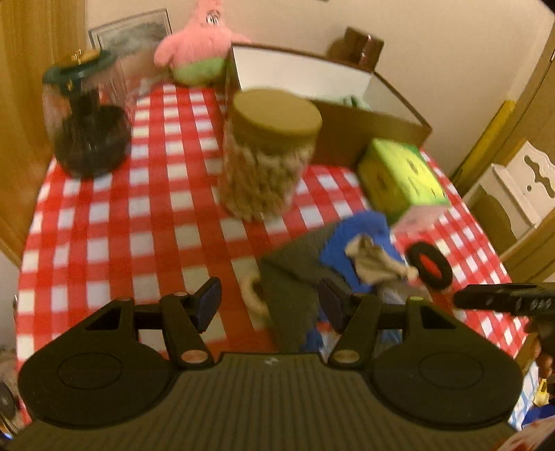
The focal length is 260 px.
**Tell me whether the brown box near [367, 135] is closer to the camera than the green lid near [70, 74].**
no

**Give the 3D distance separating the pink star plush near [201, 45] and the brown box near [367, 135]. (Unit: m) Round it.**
~0.36m

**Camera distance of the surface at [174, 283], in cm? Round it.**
I'd say 25cm.

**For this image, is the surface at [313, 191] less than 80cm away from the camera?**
yes

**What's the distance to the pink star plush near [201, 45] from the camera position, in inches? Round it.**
16in, roughly.

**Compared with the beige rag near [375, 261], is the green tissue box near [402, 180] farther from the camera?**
yes

